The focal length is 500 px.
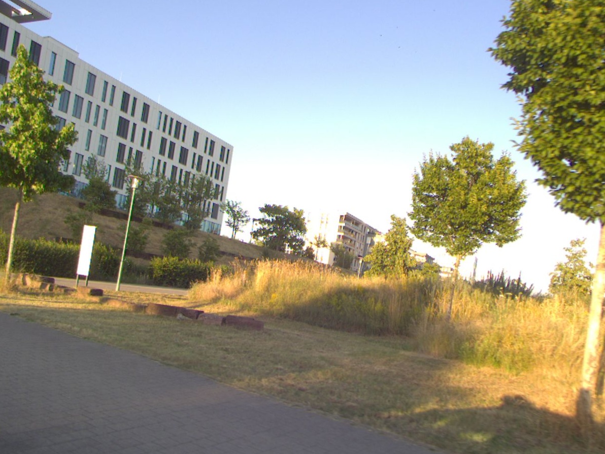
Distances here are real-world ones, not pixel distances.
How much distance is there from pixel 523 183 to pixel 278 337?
25.2 ft

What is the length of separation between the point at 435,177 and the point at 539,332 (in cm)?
645

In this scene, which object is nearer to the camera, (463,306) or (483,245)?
(483,245)

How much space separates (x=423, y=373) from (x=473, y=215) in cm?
696

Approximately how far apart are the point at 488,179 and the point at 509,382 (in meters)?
7.46

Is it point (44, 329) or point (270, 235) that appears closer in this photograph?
point (44, 329)

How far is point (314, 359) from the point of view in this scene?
8.47 meters

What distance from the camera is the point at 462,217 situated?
13.4m

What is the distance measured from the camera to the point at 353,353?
9.22 meters

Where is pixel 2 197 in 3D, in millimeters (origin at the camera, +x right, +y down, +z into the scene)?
(-21590, -2004, 36566)

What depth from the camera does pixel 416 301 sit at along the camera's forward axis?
1836 centimetres

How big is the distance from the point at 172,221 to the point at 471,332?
139ft

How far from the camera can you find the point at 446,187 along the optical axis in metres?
14.4

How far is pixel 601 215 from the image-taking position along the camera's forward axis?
17.2 feet

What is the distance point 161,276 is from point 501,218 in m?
19.0

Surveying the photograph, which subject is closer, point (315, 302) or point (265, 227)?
point (315, 302)

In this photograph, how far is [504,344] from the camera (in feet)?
29.9

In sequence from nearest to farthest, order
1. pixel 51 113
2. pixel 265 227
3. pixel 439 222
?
pixel 51 113, pixel 439 222, pixel 265 227

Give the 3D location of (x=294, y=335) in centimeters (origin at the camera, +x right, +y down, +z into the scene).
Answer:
(-19, 261, 1229)

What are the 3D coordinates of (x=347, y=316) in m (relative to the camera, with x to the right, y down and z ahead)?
(1.48, 2.83, 16.20)

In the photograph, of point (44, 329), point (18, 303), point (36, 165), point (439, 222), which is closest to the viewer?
point (44, 329)

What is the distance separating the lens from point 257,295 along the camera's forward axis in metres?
16.0

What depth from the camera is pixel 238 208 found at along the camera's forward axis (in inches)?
2780
